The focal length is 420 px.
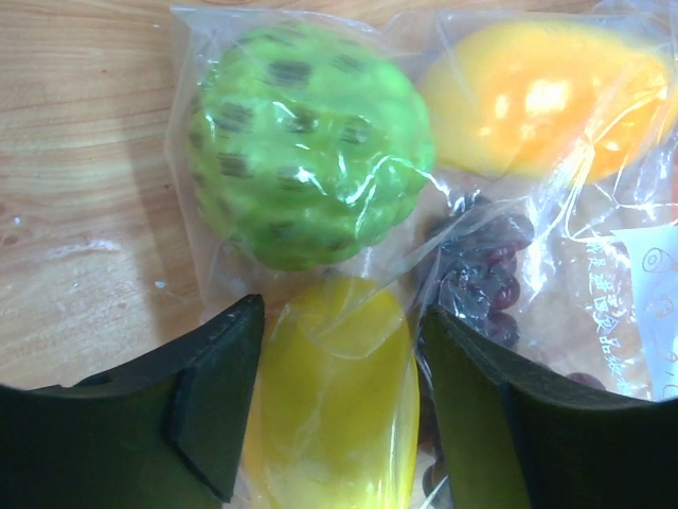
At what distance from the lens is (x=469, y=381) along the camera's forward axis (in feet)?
0.315

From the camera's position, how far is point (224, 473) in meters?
0.105

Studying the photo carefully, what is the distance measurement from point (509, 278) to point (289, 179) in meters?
0.120

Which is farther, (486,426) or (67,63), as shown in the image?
(67,63)

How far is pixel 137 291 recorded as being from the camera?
0.159m

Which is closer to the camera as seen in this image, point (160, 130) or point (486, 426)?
point (486, 426)

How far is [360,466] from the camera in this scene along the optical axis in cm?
13.1

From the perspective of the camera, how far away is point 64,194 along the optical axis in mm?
147

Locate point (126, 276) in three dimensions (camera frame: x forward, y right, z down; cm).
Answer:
(15.7, -8.4, 0.7)

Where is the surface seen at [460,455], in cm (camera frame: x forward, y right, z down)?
(10.3, 2.9, 4.9)

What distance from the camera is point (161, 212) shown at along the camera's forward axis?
0.522 feet

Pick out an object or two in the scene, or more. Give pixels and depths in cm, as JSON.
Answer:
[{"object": "yellow fruit", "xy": [334, 404], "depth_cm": 13.0}, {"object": "green leafy ball", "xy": [307, 147], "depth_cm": 11.8}, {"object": "orange fruit", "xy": [540, 101], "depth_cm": 15.1}]

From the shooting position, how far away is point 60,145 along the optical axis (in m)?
0.146

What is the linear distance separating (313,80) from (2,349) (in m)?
0.143

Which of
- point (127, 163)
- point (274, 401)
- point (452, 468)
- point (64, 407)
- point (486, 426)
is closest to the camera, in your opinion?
point (64, 407)

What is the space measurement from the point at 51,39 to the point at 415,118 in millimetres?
129

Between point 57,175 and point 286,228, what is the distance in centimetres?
9.2

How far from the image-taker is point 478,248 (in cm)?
18.7
